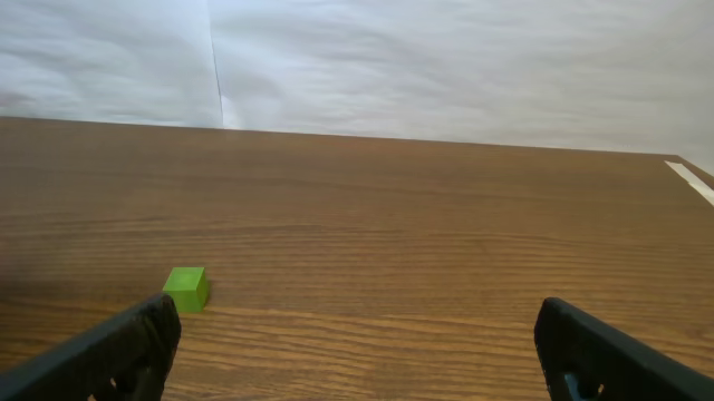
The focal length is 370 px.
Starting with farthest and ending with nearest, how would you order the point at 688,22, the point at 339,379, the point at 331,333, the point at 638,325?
the point at 688,22
the point at 638,325
the point at 331,333
the point at 339,379

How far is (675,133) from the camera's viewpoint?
0.623 m

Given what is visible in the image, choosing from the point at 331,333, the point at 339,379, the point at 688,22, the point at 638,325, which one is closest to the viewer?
the point at 339,379

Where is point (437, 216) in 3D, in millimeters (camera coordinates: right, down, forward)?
(100, 15, 443)

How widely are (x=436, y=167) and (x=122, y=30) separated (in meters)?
0.523

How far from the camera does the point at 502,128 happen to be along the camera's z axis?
62.6cm

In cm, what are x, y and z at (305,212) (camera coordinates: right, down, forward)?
(-6.0, 0.9, 43.8)

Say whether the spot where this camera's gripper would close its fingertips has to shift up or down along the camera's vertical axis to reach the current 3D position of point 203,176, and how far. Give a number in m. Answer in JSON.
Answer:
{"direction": "up", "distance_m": 0.068}

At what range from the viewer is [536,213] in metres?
0.462

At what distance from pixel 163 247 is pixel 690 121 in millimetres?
819

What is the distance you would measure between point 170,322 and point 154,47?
23.89 inches

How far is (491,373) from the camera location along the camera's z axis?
10.66 inches

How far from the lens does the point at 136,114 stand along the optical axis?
2.059 feet

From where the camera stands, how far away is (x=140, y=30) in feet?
1.814

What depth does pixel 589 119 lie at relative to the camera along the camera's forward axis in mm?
614

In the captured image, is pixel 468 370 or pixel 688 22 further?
pixel 688 22

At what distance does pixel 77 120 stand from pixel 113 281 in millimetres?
460

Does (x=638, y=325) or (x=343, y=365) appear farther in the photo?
(x=638, y=325)

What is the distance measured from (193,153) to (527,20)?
1.754 feet

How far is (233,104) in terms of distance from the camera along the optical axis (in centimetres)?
61.3

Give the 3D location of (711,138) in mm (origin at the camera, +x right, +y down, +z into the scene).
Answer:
(615, -114, 628)

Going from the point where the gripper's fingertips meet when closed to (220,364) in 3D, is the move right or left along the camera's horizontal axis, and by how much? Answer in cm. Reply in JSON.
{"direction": "left", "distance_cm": 9.8}

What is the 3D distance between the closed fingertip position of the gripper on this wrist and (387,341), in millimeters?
208

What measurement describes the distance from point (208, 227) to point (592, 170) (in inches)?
22.39

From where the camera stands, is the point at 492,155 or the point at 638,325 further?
the point at 492,155

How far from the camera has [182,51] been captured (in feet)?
1.866

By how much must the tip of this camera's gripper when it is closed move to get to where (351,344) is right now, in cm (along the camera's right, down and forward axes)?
(-0.3, 7.9, 18.6)
